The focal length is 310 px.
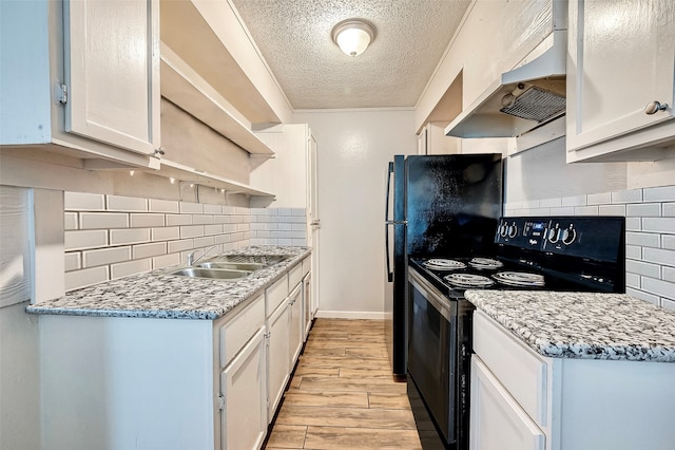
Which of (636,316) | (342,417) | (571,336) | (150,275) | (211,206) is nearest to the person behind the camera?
(571,336)

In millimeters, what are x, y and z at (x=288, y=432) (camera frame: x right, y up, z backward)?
(-272, -1151, -1716)

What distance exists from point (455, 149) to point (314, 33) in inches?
67.8

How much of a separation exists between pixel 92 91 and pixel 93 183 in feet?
1.80

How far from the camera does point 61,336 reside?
38.6 inches

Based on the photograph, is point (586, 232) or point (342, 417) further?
point (342, 417)

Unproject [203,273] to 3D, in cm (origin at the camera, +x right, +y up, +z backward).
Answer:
(-79, -28, -183)

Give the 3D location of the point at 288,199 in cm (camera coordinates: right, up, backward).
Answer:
(-48, 25, -304)

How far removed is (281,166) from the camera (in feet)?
9.98

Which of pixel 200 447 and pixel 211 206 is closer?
pixel 200 447

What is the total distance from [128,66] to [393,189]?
1742 mm

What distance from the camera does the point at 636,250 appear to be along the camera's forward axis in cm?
106

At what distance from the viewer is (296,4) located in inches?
74.2

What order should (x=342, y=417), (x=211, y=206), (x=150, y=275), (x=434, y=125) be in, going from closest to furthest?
(x=150, y=275), (x=342, y=417), (x=211, y=206), (x=434, y=125)

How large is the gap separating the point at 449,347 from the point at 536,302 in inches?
13.6

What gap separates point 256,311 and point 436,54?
2.34 m

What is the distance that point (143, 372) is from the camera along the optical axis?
38.1 inches

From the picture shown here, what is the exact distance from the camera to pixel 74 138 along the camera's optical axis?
80 centimetres

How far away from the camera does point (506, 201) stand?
201 cm

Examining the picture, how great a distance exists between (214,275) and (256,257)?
0.49 metres

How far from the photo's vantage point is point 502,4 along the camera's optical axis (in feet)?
4.87

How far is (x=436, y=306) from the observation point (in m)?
1.33
